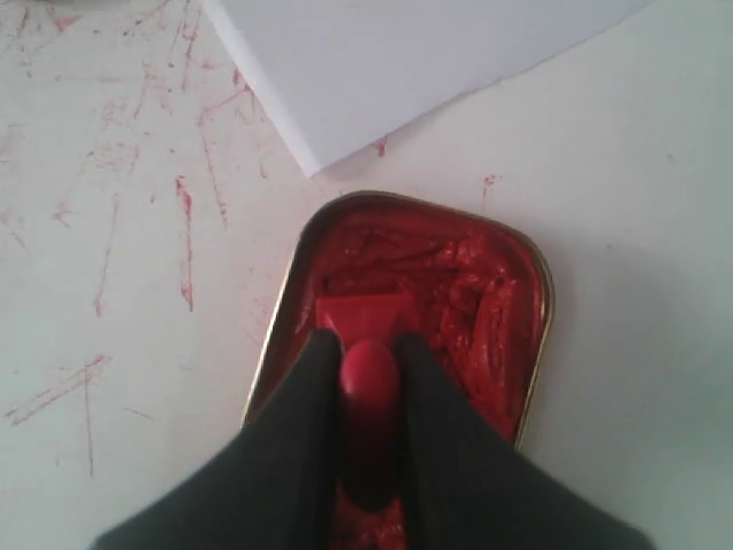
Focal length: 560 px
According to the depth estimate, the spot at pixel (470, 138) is 20 cm from the camera.
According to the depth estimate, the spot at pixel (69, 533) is 19 cm from the camera.
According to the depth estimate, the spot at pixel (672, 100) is 21 cm from the camera.
